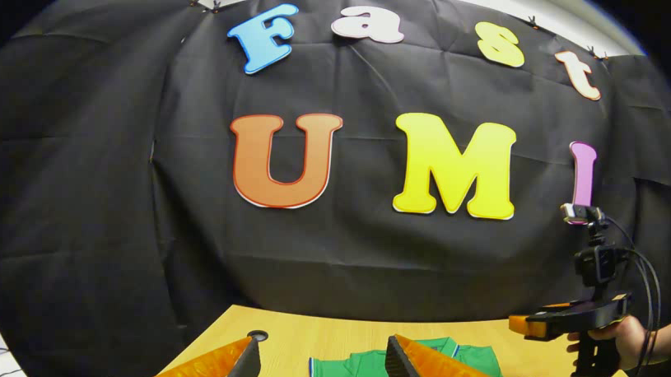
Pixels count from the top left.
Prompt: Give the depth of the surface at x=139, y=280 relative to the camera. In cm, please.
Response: around 53.6cm

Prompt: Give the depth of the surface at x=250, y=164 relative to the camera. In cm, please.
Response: around 68.9cm

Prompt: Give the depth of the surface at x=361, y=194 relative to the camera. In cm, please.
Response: around 65.2cm

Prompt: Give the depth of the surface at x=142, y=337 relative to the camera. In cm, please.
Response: around 48.8cm

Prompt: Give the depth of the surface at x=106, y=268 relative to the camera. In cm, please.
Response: around 45.3cm

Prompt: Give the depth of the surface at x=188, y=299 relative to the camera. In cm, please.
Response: around 66.0cm

